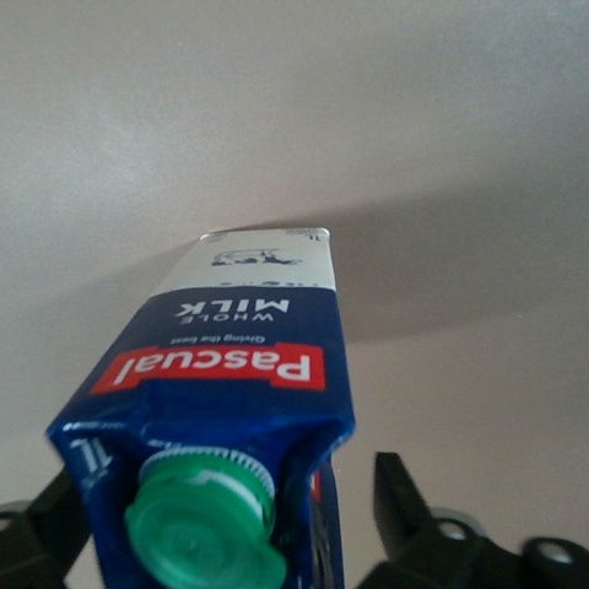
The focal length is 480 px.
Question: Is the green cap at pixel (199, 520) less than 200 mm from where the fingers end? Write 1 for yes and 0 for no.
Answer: 1

